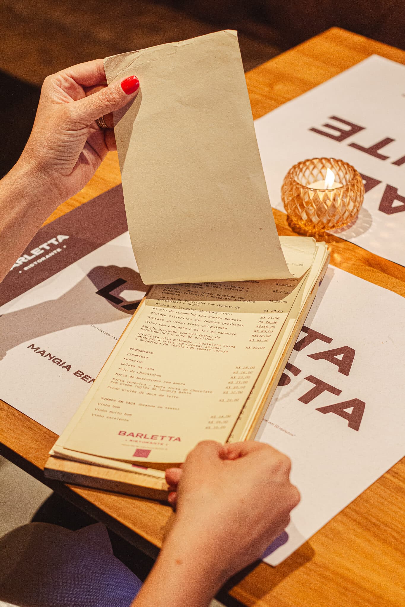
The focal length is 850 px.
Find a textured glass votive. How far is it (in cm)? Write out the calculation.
Location: (321, 197)
Opposite edges: (285, 209), (362, 180)
Size in pixels = √((362 − 285)² + (209 − 180)²) = 82 px
Actual size ≈ 8.5 cm
Distance from the camera = focal length × actual size / size in pixels = 850 × 8.5 / 82 = 88.1 cm
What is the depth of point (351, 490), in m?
0.673
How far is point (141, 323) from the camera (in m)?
0.781
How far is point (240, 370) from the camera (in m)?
0.727
